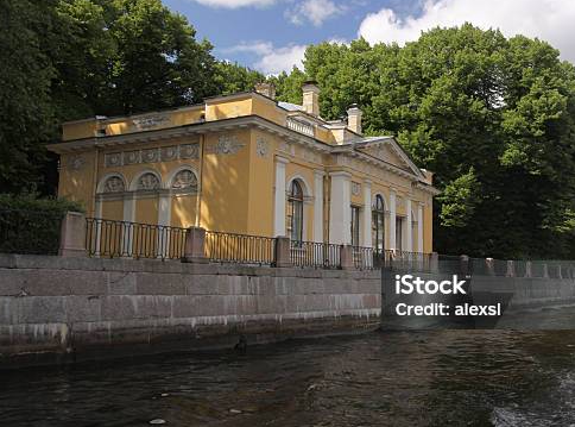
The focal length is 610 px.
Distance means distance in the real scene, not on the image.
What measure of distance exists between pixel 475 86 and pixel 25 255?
88.6 ft

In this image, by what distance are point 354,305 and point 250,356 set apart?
20.0ft

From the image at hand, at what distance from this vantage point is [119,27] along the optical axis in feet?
84.0

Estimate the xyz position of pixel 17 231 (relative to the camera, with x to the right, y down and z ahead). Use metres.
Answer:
(-4.56, 0.30, 10.57)

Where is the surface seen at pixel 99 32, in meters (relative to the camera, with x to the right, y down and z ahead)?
(-6.31, -6.06, 20.78)

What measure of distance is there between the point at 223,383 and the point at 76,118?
16049 millimetres

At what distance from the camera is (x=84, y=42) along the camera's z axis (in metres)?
20.6

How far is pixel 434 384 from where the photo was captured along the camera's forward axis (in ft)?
32.1

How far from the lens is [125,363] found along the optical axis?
425 inches

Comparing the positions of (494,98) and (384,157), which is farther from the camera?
(494,98)

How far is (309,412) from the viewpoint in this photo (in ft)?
25.5

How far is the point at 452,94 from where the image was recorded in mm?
30174

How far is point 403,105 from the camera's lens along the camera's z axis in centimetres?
3198

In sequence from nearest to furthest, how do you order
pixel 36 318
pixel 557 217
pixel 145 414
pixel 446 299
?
pixel 145 414
pixel 36 318
pixel 446 299
pixel 557 217

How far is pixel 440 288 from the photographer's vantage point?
2343 cm

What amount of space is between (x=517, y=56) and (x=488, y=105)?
285cm

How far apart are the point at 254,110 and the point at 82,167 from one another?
7.33m

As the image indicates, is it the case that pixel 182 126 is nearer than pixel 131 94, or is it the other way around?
pixel 182 126

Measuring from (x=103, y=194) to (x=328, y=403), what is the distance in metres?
15.2

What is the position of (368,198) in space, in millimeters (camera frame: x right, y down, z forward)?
(3169, -601, 23684)

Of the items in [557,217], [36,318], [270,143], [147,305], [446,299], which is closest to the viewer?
[36,318]

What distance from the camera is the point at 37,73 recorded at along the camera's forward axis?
1421 centimetres
